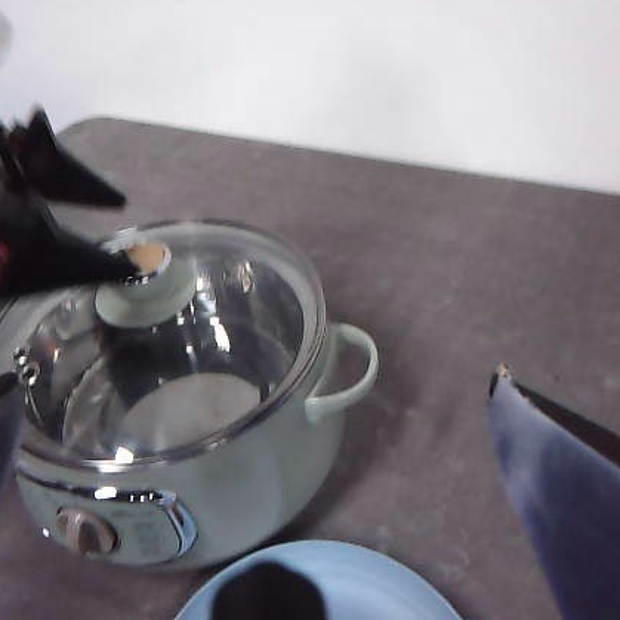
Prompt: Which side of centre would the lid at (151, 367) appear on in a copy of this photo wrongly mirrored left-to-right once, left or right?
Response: Right.

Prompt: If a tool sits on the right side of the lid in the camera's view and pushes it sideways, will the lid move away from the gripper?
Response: Yes.

